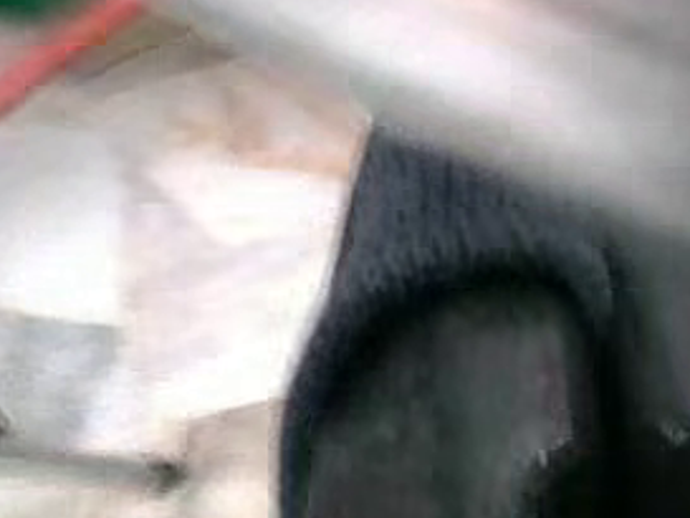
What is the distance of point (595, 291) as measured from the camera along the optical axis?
2.45 inches

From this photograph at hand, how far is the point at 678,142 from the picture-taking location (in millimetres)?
78

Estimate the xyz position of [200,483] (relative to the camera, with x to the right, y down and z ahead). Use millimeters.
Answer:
(-117, 188, 925)

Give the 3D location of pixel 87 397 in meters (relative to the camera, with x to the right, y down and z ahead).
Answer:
(-0.228, 0.122, 0.997)

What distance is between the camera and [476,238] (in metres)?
0.069

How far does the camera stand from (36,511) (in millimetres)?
932

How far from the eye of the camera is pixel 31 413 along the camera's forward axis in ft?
3.265

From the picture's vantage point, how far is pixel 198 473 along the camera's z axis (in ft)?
3.055

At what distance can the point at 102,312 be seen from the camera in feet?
3.495

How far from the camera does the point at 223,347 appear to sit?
101.7 cm

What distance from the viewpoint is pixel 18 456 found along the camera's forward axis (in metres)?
0.819

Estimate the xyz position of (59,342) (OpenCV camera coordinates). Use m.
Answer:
(-0.265, 0.075, 1.044)
